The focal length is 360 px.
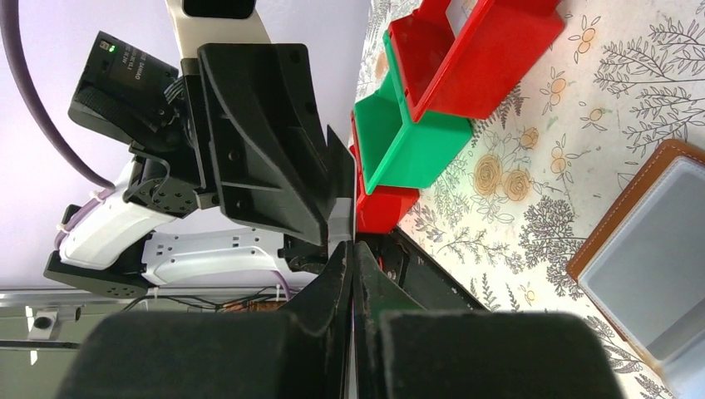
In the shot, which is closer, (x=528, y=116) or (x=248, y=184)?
(x=248, y=184)

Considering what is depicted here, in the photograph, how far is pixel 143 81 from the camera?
0.24m

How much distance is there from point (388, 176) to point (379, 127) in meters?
0.10

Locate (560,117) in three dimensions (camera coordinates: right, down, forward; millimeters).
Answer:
(153, -64, 266)

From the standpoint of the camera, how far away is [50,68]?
62.2 cm

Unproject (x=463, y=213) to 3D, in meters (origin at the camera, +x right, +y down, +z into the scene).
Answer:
(0.111, 0.010, 0.372)

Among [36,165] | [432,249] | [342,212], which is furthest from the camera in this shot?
[36,165]

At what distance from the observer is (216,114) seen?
0.663ft

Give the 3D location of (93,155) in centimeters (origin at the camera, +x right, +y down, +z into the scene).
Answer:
(-51.0, -9.3, 69.1)

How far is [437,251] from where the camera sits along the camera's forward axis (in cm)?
41.4

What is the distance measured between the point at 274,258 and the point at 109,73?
0.30 metres

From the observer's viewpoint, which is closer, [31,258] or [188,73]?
[188,73]

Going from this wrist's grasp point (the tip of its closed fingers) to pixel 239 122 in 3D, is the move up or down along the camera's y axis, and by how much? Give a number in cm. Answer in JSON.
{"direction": "up", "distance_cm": 6.0}

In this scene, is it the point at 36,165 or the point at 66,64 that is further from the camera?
the point at 36,165

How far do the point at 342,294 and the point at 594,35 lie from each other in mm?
266

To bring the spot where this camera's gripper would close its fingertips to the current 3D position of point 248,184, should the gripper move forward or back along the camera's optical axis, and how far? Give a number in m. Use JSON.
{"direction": "forward", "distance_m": 0.057}

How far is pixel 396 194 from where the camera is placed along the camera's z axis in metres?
0.45

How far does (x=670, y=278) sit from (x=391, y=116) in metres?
0.36

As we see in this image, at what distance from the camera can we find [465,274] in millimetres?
361

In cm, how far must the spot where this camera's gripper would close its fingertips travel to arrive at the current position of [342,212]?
4.2

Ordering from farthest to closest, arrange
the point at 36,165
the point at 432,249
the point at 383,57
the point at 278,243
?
the point at 36,165 > the point at 383,57 > the point at 278,243 > the point at 432,249

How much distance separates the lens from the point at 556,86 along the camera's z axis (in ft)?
0.89

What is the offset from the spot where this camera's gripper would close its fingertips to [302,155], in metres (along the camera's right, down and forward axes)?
(-0.029, -0.045, 0.051)

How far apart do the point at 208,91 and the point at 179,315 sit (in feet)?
0.62

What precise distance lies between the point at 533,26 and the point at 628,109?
0.300ft

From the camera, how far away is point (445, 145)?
14.63 inches

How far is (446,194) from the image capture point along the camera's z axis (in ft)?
1.32
